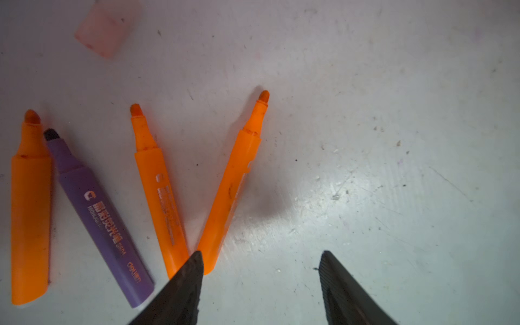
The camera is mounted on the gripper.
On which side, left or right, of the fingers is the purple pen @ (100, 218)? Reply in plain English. The purple pen @ (100, 218) lies to the gripper's left.
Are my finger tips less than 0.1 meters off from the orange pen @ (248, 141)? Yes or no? yes
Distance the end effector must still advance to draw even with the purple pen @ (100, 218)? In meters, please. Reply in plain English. Along where the gripper points, the separation between its tips and the purple pen @ (100, 218) is 0.027 meters.
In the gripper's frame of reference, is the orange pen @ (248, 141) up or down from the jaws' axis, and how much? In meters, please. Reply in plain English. The up/down offset of the orange pen @ (248, 141) from the tool axis, in gripper coordinates, is 0.048 meters up.
